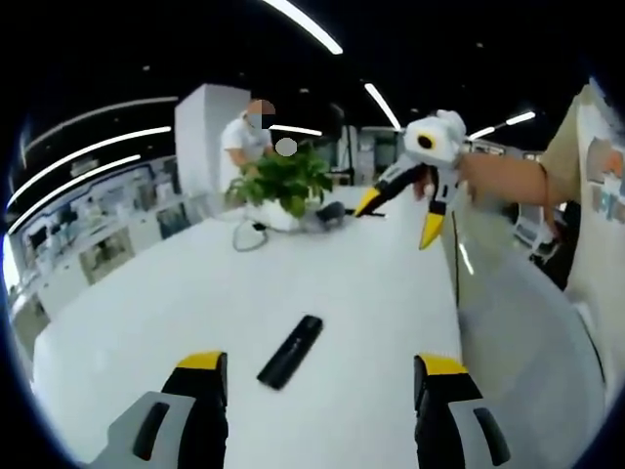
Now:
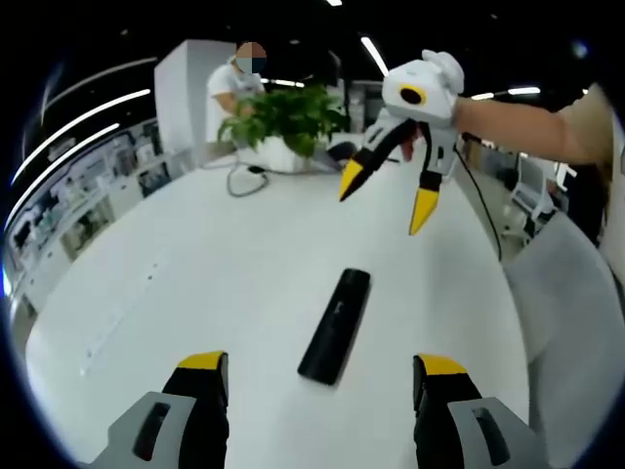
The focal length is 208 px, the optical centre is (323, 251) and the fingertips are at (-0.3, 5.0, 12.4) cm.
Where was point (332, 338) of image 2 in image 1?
[289, 360]
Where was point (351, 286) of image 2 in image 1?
[309, 329]
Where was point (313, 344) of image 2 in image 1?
[274, 362]
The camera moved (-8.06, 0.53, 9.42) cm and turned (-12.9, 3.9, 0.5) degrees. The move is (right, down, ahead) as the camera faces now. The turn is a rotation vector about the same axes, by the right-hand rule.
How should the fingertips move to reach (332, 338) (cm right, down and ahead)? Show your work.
Same point in image 1: (289, 360)
Lens distortion: too large to triangulate
Depth: about 20.1 cm
Right of the camera: about 0.9 cm
Down from the camera: about 9.0 cm
From the fingertips = (right, down, depth) - fingertips = (0.9, 9.0, 20.1) - (-0.3, 5.0, 12.4) = (1.2, 4.0, 7.7) cm
Between the fingers? no
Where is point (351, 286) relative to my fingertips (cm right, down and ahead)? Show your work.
Same point in image 1: (309, 329)
Lens distortion: small
Without the rotation = (309, 329) rotated by (12.9, -3.9, -0.5) degrees = (296, 279)
Shift in x = 296 - 351 = -55 px
Pixels from centre = 296 - 323 = -27 px
Depth = (focal length * move right - pixels from centre * move ahead) / shift = (208 * (-8.06) - (-27) * 9.42) / (-55) = (-1676.48 - (-254.34)) / (-55) = -1422.14 / (-55) = 25.9 cm
Right of the camera = (x - centre x) * depth / focal length = (351 - 323) * 25.9 / 208 = 3.5 cm
Down from the camera = (y - centre y) * depth / focal length = (286 - 251) * 25.9 / 208 = 4.4 cm
From the fingertips = (right, down, depth) - fingertips = (3.5, 4.4, 25.9) - (-0.3, 5.0, 12.4) = (3.8, -0.6, 13.5) cm
Between the fingers? no
